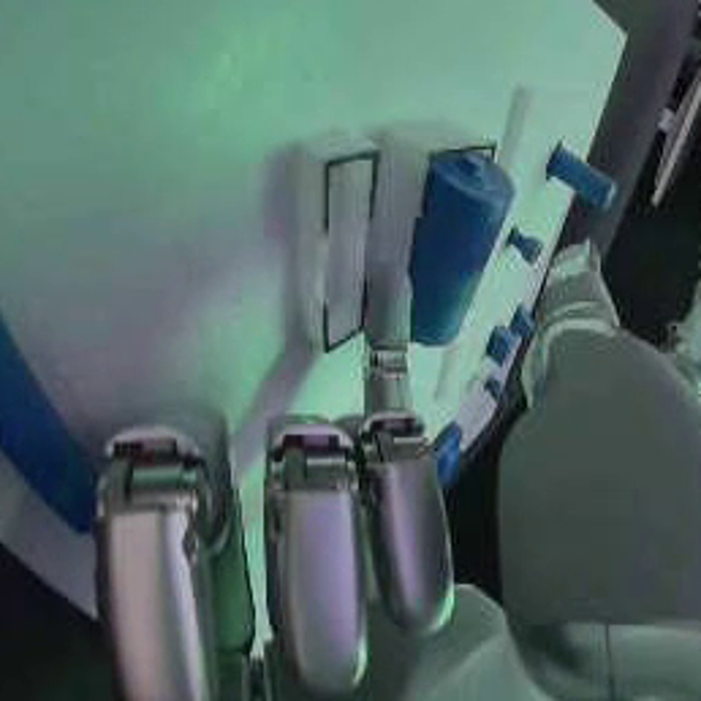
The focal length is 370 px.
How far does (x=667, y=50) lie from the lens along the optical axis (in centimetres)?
27.9

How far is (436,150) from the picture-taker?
0.106 metres

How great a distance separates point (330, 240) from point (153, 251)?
0.048 metres

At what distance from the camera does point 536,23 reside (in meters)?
0.128

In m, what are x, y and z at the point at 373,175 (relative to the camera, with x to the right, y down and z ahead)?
(0.005, -0.041, 0.104)

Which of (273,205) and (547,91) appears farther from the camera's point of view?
(547,91)

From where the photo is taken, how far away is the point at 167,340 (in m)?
0.098

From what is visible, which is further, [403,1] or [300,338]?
[300,338]

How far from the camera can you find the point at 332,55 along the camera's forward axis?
0.089 m

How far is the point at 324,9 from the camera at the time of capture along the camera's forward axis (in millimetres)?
81

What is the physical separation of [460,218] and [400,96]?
0.127ft

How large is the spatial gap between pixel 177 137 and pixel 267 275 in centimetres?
4.4

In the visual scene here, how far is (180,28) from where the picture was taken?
6.4 cm

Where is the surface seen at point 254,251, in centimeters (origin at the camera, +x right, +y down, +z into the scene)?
(-2.8, -2.3, 10.5)

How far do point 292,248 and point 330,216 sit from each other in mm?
17

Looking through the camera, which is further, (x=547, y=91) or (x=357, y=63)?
(x=547, y=91)

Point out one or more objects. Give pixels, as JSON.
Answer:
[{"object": "long blue bar", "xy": [12, 417]}]

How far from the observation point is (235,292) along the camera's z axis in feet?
0.351
